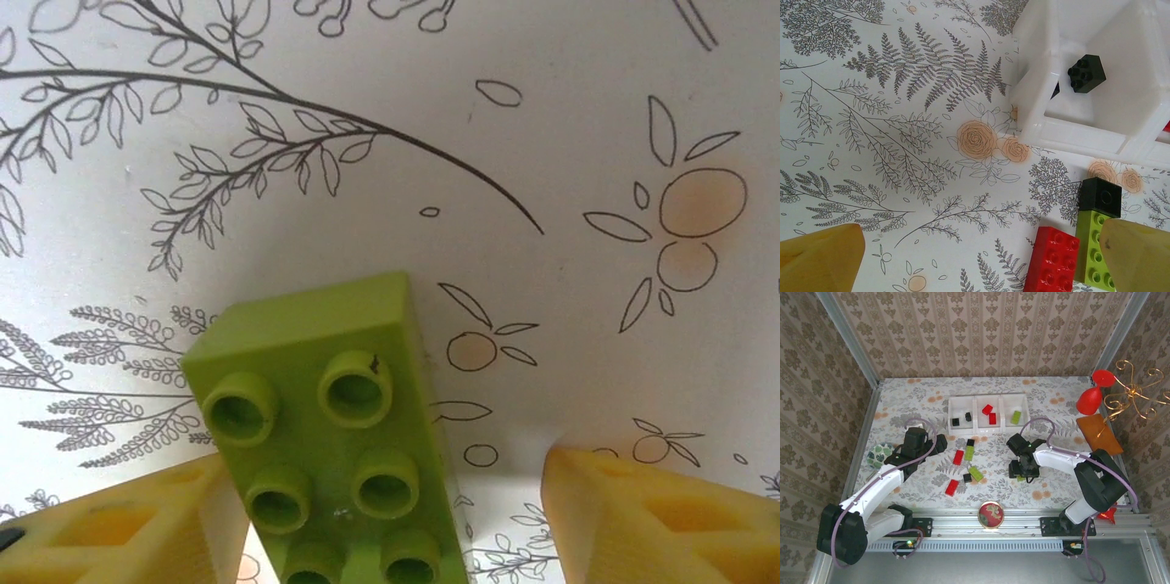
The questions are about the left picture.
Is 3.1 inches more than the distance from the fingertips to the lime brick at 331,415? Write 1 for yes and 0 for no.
1
